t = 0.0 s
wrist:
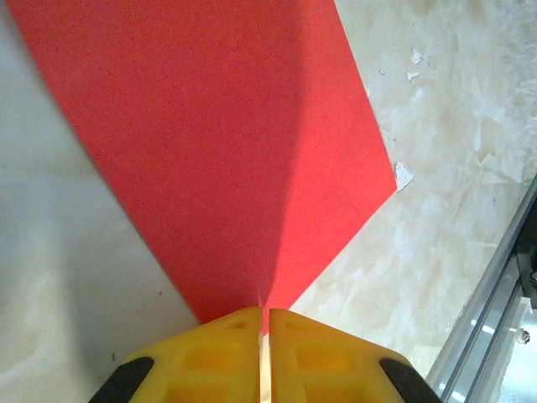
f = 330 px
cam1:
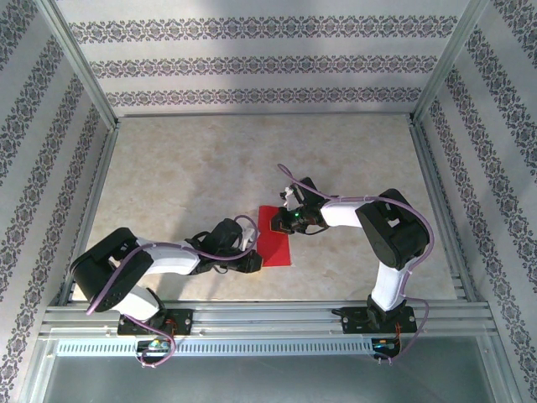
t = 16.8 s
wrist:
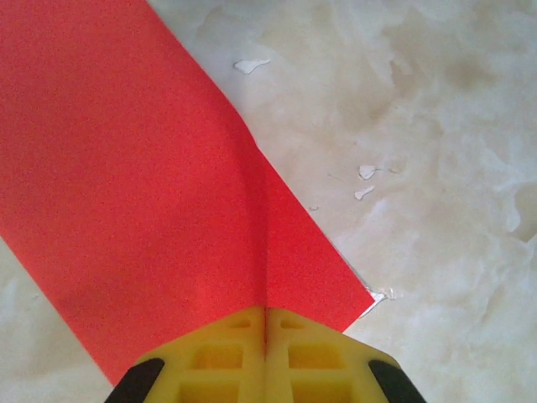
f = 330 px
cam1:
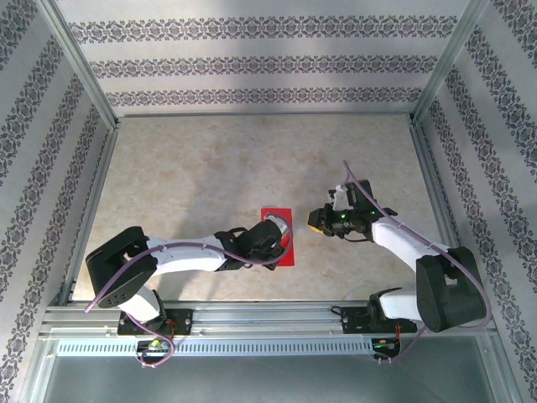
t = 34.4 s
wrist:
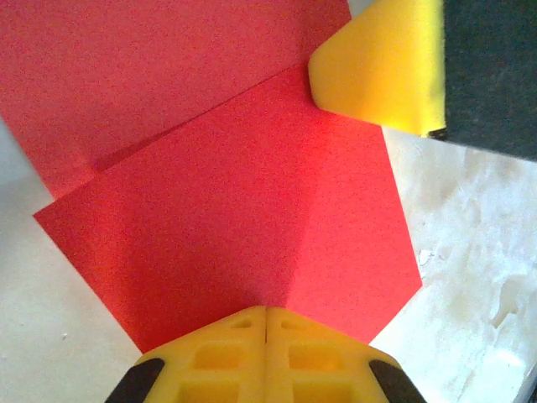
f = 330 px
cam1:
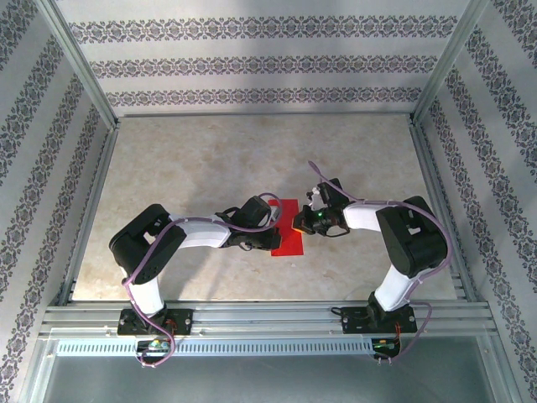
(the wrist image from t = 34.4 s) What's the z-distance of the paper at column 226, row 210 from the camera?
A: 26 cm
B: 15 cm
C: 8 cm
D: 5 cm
C

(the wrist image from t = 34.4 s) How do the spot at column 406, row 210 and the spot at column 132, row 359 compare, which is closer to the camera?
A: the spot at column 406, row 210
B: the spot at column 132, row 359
B

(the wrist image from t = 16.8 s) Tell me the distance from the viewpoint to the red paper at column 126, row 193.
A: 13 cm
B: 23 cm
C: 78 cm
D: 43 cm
A

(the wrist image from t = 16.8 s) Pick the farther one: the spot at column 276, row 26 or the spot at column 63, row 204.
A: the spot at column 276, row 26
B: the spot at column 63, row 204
A

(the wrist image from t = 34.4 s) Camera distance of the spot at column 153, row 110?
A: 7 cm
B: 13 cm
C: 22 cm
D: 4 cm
A

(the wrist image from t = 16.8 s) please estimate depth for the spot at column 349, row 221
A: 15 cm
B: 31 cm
A

